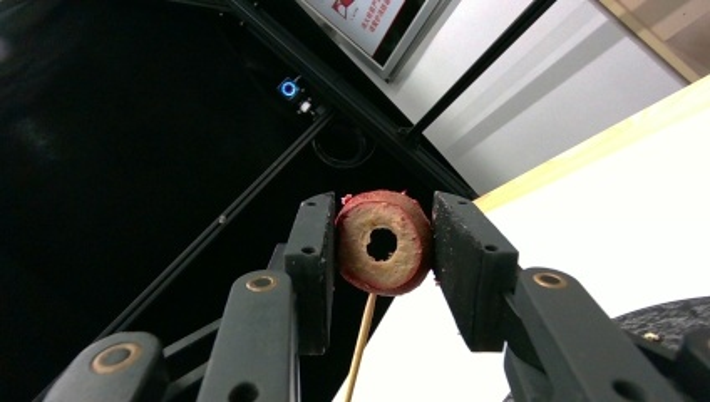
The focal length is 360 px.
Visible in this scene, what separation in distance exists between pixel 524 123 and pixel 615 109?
0.303 meters

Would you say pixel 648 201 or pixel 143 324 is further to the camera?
pixel 143 324

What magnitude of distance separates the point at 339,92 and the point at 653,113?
1.180 meters

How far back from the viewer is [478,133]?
161.6cm

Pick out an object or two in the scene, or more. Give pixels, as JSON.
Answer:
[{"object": "red ring-shaped slice", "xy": [384, 243]}, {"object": "stick", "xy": [362, 344]}]

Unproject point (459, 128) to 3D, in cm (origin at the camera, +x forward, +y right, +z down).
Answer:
(165.0, 48.3, -33.6)

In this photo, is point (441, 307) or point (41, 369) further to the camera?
point (41, 369)

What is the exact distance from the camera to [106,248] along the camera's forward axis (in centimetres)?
109.9

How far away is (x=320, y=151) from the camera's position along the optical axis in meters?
1.473

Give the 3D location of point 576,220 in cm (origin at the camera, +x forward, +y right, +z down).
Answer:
(30.6, 18.9, 1.6)

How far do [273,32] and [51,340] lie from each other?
4.005ft

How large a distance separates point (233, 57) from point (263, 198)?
0.591m

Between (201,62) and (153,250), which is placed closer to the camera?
(153,250)

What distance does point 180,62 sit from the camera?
1.339m

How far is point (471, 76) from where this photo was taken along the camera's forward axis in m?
1.150

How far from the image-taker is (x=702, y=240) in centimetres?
19.9

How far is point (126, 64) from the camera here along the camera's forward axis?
4.128 ft

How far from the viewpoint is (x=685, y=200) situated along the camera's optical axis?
8.91 inches
